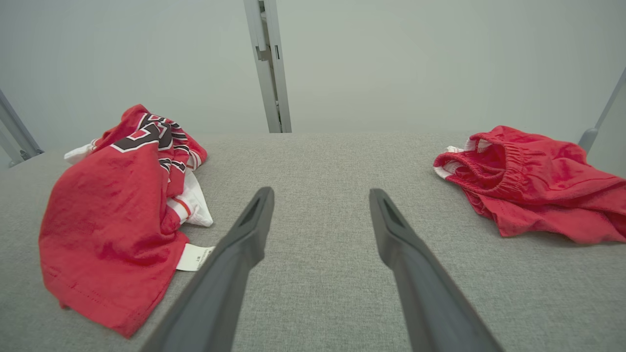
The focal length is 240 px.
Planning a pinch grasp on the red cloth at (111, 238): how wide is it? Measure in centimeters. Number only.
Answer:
14
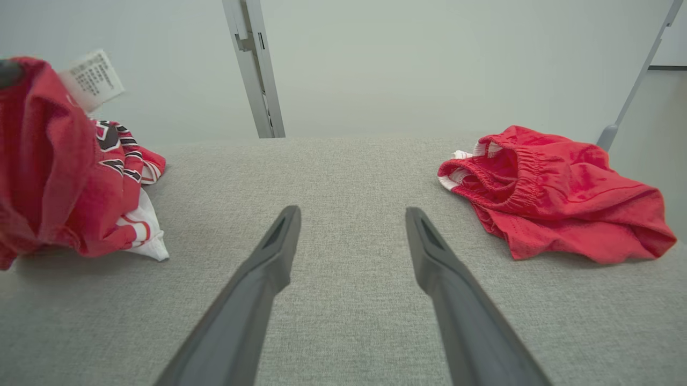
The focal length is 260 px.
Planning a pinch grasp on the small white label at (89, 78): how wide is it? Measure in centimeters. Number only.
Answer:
3
